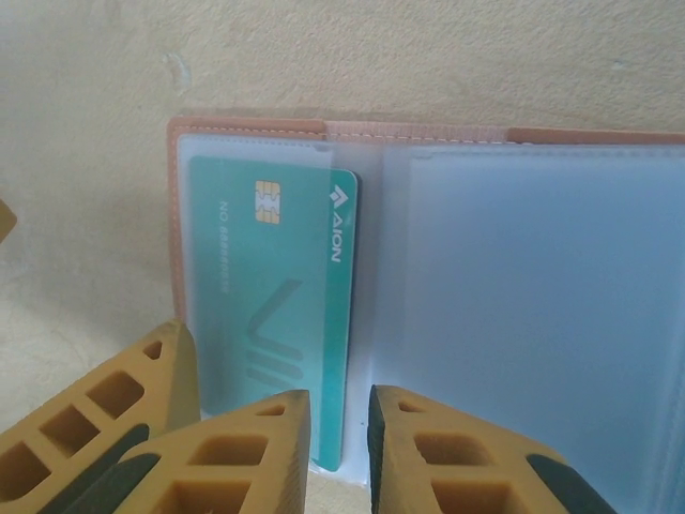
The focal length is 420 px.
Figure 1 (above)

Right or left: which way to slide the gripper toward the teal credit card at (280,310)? left
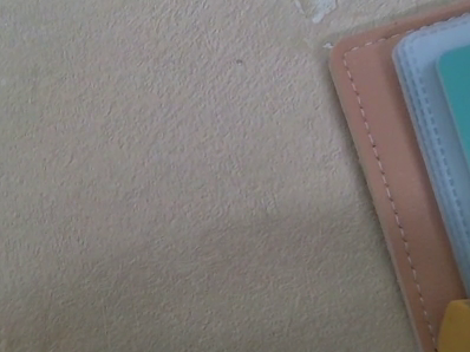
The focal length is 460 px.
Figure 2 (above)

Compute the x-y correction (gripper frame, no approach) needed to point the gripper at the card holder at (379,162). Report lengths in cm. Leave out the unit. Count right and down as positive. (3.8, -2.7)
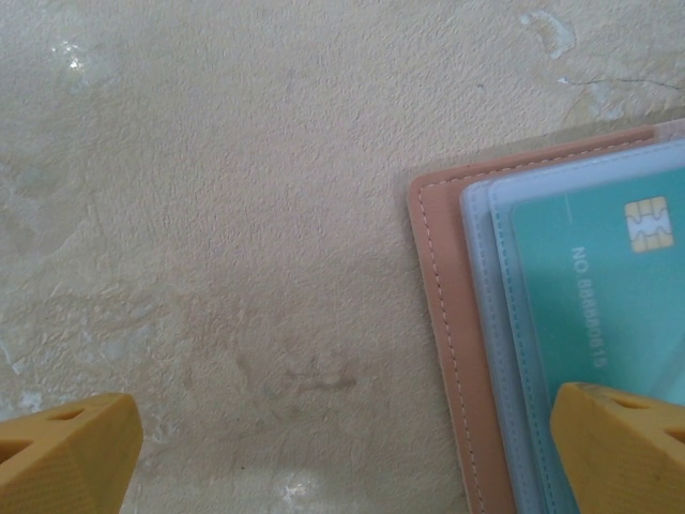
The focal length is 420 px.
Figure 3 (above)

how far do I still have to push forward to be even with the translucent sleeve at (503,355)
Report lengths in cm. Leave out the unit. 1.3
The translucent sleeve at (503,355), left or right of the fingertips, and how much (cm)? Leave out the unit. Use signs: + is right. 4.0
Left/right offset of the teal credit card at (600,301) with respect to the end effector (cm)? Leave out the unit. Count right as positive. 5.8
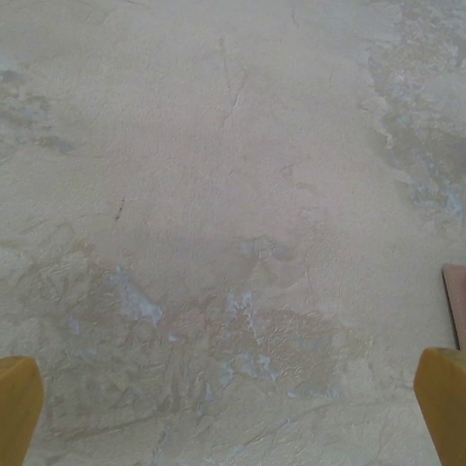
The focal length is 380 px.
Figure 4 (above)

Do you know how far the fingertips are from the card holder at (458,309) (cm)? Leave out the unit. 19.3
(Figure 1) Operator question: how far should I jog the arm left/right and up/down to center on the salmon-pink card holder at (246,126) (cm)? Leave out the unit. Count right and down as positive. (-2.9, -5.0)
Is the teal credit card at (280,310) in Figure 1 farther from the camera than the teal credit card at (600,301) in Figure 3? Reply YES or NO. YES.
